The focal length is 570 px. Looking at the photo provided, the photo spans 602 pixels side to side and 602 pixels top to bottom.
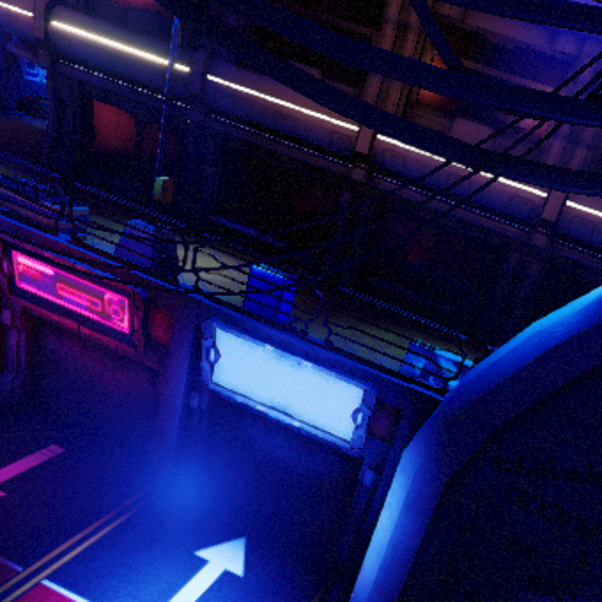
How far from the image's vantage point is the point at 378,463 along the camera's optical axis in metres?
11.5

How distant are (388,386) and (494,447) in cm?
280

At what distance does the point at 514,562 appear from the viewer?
27.5 ft

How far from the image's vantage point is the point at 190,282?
557 inches

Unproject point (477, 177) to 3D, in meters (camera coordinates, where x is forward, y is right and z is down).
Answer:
(14.24, 4.46, -2.97)

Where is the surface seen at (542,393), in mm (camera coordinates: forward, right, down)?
(7489, 3440, 1321)

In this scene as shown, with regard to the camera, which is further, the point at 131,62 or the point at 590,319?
the point at 131,62

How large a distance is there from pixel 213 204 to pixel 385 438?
34.0 feet

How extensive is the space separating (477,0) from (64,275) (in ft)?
35.0

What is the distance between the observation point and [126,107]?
19.8 meters

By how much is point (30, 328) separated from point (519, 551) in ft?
41.5

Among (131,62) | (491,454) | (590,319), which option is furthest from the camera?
(131,62)

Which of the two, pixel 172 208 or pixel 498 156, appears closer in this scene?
pixel 498 156

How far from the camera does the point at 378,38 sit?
1604cm

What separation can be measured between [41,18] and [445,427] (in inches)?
667

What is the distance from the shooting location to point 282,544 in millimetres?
12519

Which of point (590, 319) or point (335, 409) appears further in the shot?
point (335, 409)

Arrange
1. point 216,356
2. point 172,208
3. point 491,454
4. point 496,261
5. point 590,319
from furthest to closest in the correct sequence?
point 172,208, point 496,261, point 216,356, point 491,454, point 590,319

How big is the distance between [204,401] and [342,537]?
438 cm

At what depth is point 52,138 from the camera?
2093 centimetres

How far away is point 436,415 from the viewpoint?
8.58m

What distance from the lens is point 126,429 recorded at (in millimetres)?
14985

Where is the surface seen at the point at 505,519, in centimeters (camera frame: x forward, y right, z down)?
(835, 331, 356)
